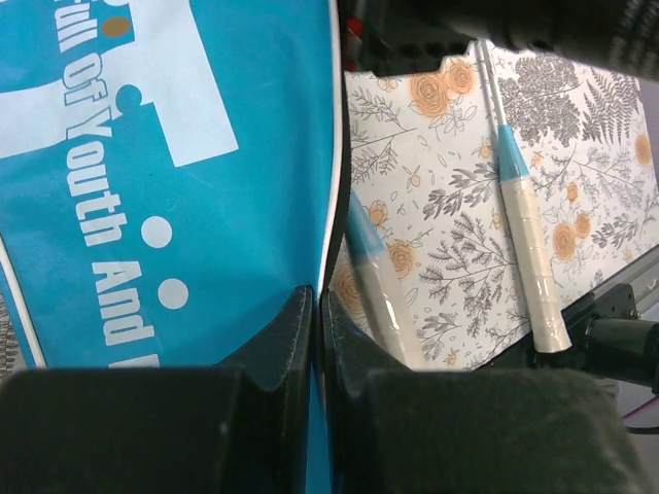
- point x=390, y=86 observed depth: 12.0 in
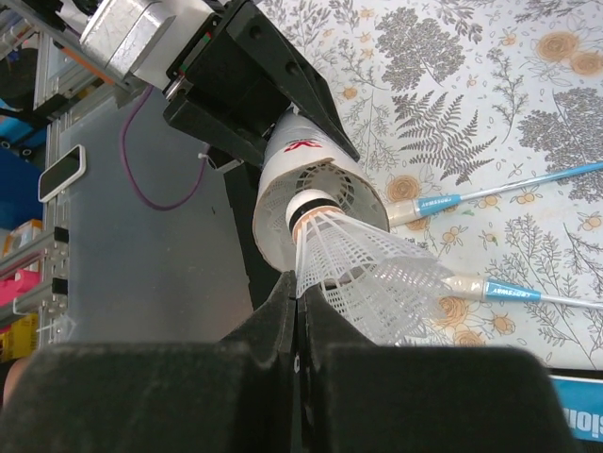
- point x=331, y=370 observed depth: 1.4 in
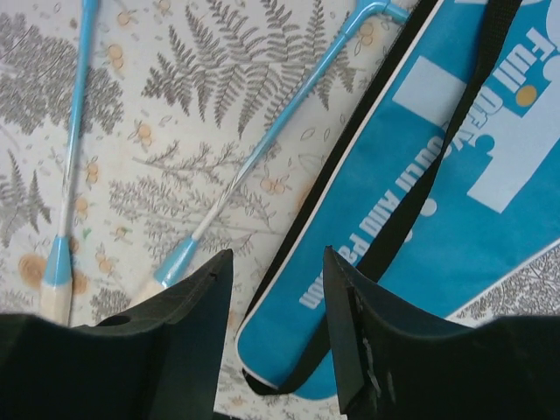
- point x=220, y=308 observed depth: 4.7 in
